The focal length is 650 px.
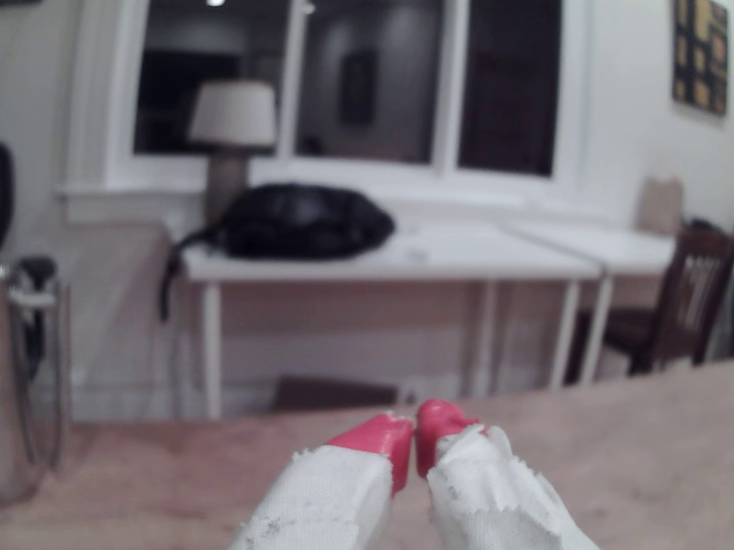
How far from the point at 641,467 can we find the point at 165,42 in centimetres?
148.4

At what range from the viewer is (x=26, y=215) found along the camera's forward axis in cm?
148.7

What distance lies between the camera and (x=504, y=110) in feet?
6.035

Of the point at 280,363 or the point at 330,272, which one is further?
the point at 280,363

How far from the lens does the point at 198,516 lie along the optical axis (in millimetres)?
455

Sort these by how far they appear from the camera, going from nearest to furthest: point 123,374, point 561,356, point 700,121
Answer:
point 561,356, point 123,374, point 700,121

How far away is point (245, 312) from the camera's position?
1673mm

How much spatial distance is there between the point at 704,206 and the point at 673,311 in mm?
1080

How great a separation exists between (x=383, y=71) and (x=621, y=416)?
1296 mm

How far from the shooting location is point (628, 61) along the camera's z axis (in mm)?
1870

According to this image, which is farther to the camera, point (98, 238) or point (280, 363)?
point (280, 363)

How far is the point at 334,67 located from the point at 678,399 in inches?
50.90

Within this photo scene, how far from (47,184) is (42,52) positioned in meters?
0.365

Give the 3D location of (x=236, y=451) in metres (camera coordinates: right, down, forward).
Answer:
(-0.118, 0.160, 0.558)

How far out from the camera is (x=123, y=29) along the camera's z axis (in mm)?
1428

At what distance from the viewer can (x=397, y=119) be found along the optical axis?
5.776 feet

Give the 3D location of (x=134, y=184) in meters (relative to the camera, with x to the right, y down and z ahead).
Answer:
(-0.593, -0.235, 1.554)

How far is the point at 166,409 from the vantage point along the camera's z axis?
171.9cm

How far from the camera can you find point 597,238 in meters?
1.747

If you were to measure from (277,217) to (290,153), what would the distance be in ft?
1.709

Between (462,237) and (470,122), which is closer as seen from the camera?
(462,237)

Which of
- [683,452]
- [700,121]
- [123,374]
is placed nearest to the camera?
[683,452]

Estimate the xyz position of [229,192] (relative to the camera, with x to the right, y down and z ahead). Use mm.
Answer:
(-321, -196, 1487)
